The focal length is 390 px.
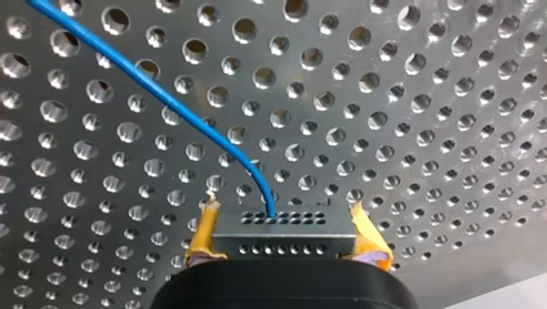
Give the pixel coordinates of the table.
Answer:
(419,97)

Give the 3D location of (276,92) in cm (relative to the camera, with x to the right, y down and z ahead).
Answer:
(0.1, -3.1, 16.1)

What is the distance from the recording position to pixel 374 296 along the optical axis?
0.250 ft

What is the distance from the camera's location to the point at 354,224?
0.12m

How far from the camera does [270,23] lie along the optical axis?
0.474ft

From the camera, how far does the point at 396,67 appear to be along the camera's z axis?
0.16 m

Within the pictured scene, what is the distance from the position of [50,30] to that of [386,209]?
174mm

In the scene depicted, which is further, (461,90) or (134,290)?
(134,290)

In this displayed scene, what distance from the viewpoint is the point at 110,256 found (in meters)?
0.20

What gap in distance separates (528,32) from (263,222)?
0.14m

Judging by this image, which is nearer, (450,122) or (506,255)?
(450,122)

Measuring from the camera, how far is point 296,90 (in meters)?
0.16

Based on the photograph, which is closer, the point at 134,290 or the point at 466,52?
the point at 466,52

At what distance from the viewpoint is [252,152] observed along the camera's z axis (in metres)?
0.18

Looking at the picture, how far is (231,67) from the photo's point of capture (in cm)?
15.4

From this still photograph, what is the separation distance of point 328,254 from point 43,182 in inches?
5.15

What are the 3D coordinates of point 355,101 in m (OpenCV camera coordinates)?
(0.035, -0.028, 0.170)

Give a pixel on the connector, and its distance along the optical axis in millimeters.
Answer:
(284, 243), 110 millimeters

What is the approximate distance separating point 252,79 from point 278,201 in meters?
0.07
